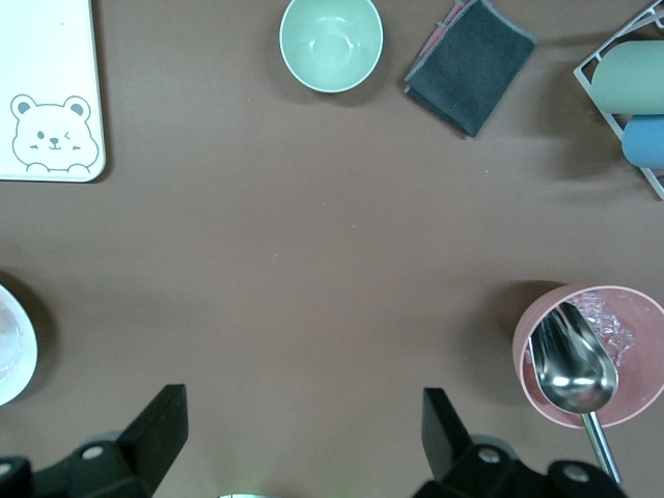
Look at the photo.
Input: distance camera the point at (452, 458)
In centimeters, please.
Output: approx. 11.3cm
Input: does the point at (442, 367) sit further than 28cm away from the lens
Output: yep
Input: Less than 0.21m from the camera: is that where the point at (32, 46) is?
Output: nope
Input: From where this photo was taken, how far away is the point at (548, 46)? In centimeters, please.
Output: approx. 50.4cm
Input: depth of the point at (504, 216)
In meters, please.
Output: approx. 0.549m
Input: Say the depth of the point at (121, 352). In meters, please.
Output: approx. 0.598m
